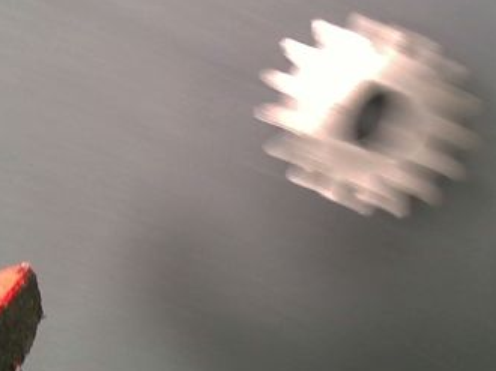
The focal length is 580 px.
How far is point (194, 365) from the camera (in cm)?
16.3
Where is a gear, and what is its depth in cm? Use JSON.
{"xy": [370, 113], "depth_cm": 13.3}
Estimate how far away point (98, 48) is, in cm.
15.3
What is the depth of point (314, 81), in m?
0.131
